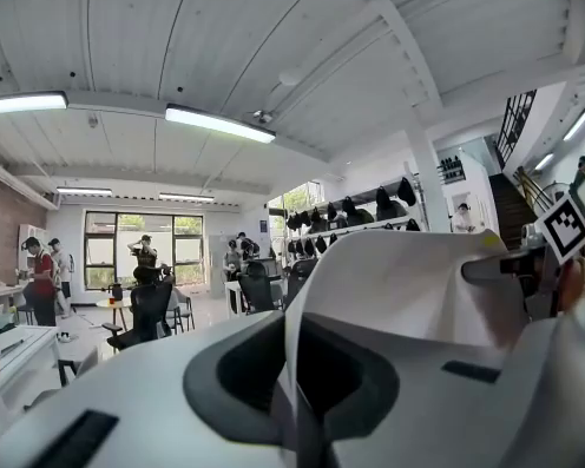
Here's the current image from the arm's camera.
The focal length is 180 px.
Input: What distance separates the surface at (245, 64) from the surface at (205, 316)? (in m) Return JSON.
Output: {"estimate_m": 3.97}
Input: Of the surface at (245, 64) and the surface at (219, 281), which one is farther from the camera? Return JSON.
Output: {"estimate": "surface at (219, 281)"}
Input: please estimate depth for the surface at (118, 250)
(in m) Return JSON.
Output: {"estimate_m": 3.43}
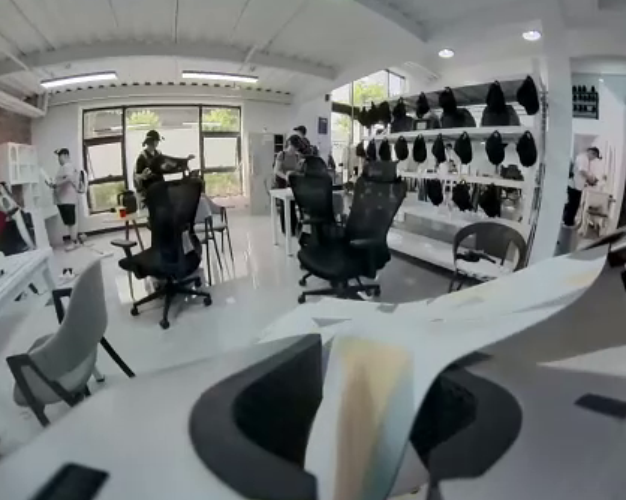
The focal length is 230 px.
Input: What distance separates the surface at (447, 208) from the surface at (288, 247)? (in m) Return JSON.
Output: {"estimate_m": 1.85}
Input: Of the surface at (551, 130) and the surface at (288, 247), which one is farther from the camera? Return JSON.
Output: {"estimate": "surface at (288, 247)"}
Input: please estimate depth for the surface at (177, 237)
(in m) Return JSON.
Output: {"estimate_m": 1.53}
